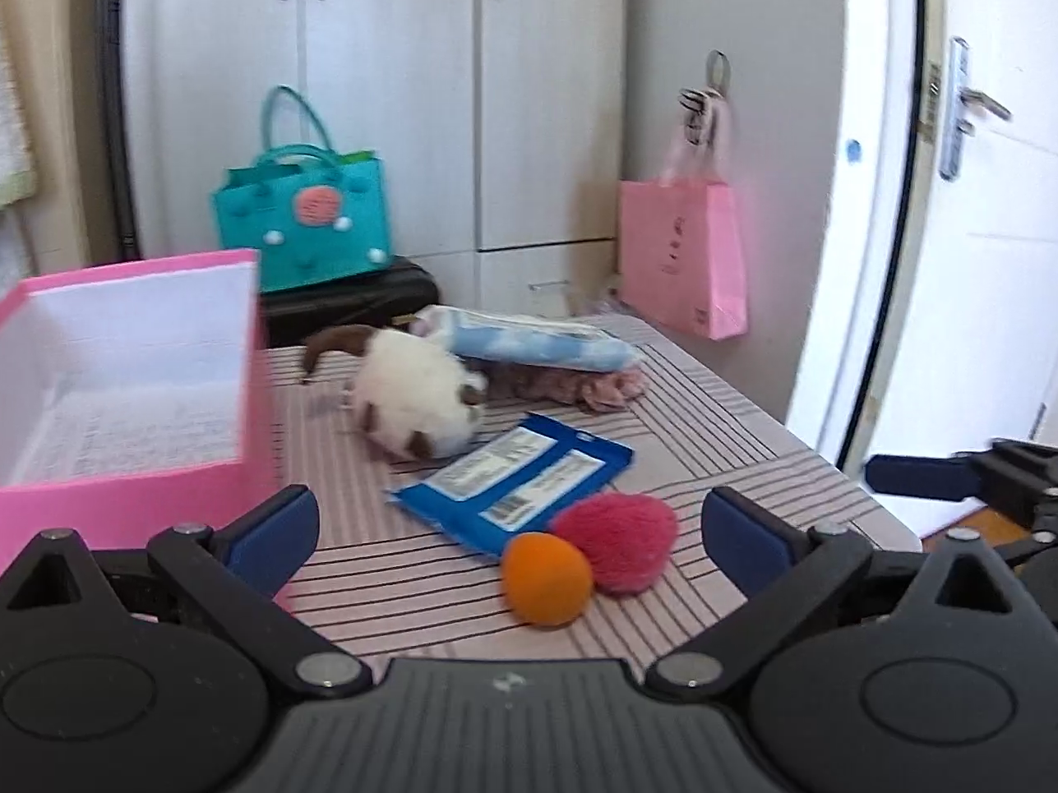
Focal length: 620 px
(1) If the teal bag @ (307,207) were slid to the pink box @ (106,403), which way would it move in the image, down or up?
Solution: down
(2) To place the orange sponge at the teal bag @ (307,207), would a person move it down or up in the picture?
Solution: up
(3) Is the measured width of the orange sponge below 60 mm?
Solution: yes
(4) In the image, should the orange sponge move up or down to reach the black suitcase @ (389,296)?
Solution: up
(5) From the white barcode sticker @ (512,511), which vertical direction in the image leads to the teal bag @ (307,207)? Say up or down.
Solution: up
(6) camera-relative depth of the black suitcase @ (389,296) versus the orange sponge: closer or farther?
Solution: farther
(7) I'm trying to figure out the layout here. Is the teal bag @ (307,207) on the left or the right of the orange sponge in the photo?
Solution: left
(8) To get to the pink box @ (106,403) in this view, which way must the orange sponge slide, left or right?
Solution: left
